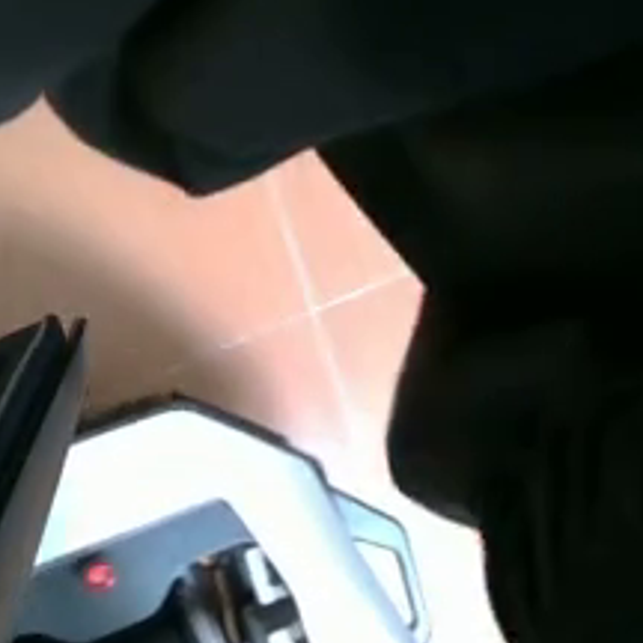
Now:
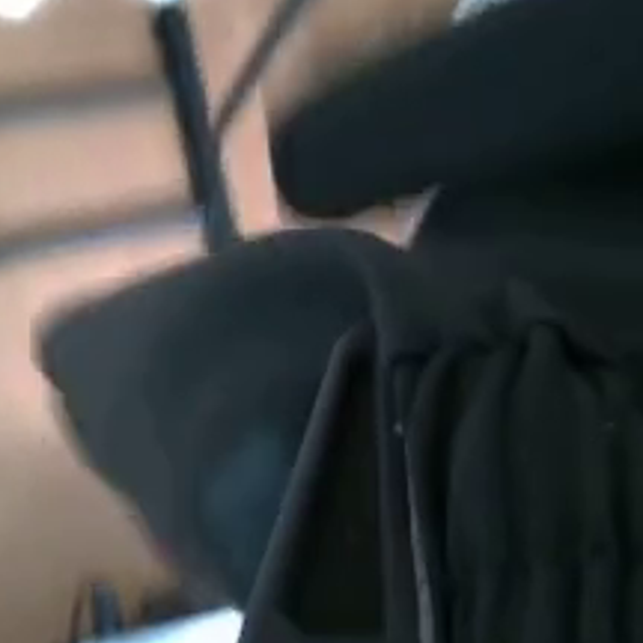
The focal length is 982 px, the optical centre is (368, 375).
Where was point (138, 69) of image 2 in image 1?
out of view
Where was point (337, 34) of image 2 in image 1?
out of view
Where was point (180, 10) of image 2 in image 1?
out of view
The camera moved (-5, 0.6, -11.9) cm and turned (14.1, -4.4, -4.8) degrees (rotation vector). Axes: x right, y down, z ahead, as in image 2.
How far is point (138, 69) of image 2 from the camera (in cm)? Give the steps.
Same point in image 1: out of view, so can't triangulate
Depth ≈ 119.9 cm
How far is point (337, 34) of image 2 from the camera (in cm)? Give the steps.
Same point in image 1: out of view, so can't triangulate
Depth ≈ 129.8 cm
